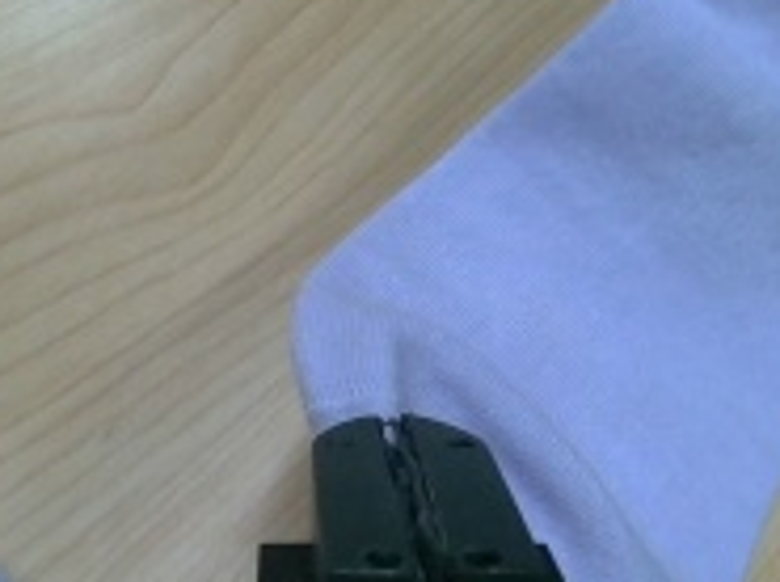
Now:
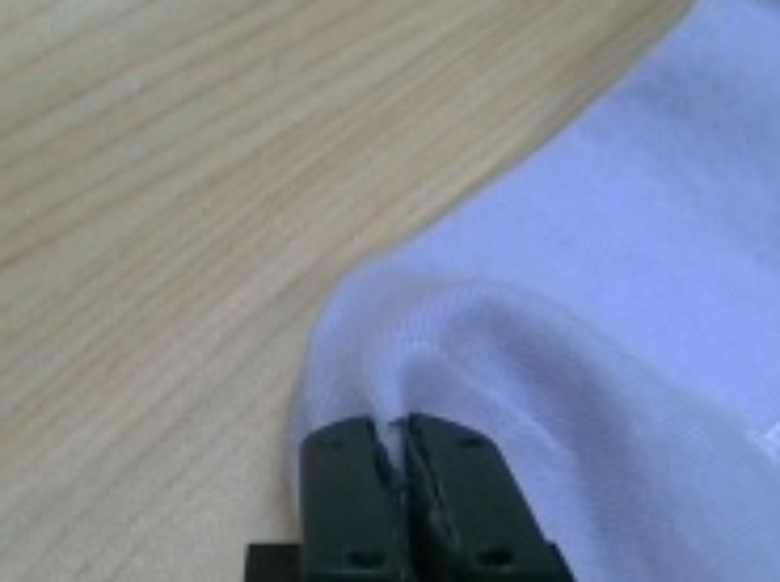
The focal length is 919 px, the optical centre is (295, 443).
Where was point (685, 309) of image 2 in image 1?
out of view
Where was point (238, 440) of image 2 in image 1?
out of view
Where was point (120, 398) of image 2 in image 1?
out of view
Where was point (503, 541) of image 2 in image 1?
on the gripper
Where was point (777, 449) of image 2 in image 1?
out of view
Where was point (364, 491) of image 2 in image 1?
on the gripper
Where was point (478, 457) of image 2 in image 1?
on the gripper
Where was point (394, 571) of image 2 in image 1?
on the gripper
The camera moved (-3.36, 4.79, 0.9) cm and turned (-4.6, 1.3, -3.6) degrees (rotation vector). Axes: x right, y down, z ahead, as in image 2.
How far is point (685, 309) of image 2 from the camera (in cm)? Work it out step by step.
In image 1: out of view, so can't triangulate
Depth by eye ~ 14.3 cm
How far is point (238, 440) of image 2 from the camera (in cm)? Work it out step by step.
In image 1: out of view, so can't triangulate
Depth by eye ~ 13.3 cm
